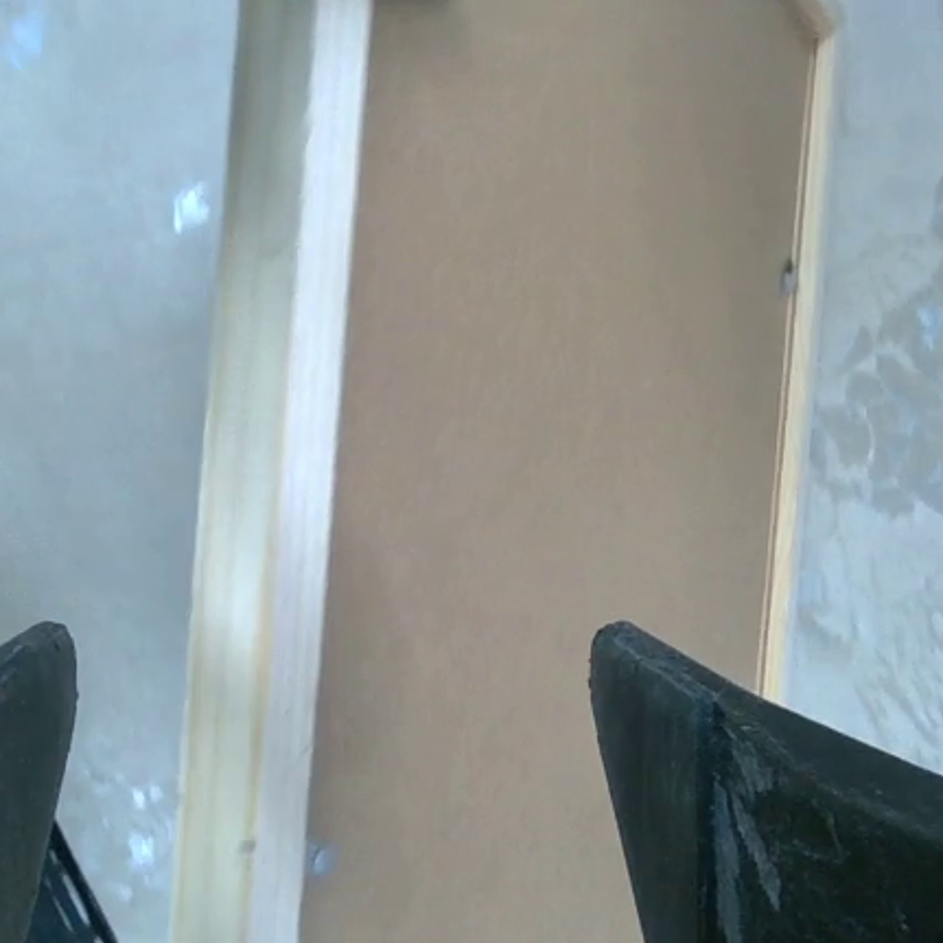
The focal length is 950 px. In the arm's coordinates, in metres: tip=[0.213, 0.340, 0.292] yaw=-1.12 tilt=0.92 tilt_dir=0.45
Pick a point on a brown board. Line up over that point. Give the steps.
Brown board: at (559, 438)
Going straight down, the gripper lands at: (335, 630)
Error right in the picture ≈ 0.059 m
Error up in the picture ≈ 0.046 m
Picture right, in the arm's axes = (cos(yaw), sin(yaw)) = (cos(-1.12), sin(-1.12)) = (0.436, -0.900)
Picture up, in the arm's axes = (-sin(yaw), cos(yaw)) = (0.900, 0.436)
Move = error right × picture right + error up × picture up = 0.059 × (0.436, -0.900) + 0.046 × (0.900, 0.436) = (0.067, -0.033) m
Target = tip + move = (0.213, 0.340) + (0.067, -0.033) = (0.280, 0.307) m
Length of the move = √(0.067² + (-0.033)²) = 0.075 m
Already lined up (within 0.02 m)? 0.075 ≥ 0.02, so no
